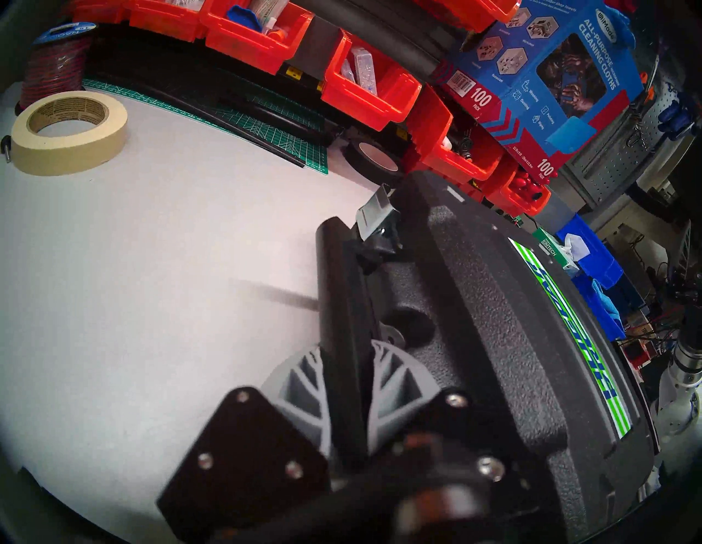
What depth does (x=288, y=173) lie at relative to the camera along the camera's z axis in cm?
31.0

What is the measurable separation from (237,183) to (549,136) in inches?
15.57

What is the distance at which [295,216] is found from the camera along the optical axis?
10.38 inches

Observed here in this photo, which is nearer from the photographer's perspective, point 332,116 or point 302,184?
point 302,184

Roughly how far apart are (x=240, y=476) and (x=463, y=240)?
12.5 centimetres

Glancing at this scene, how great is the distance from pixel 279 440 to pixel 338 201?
0.296 metres

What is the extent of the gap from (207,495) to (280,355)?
0.120 metres

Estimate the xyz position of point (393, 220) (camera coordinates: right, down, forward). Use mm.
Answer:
(26, -31, 156)

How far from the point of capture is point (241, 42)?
0.225 m

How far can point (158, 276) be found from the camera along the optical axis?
0.154 metres

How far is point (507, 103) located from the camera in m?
0.279

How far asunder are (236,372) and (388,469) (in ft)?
0.386

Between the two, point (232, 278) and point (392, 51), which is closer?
point (232, 278)

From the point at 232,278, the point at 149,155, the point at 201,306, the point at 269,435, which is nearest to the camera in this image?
the point at 269,435

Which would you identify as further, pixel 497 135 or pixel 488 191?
pixel 488 191

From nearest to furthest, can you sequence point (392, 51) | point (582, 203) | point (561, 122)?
point (561, 122)
point (392, 51)
point (582, 203)

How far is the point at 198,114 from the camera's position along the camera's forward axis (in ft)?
0.944

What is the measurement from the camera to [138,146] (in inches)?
8.27

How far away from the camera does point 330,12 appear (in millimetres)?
332

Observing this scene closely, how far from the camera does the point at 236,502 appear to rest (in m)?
0.045

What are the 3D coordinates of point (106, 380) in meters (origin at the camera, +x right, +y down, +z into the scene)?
(-0.118, 0.052, 0.106)

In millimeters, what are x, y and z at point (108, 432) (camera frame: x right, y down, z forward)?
(-110, 72, 94)

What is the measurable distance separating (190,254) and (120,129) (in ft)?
0.434
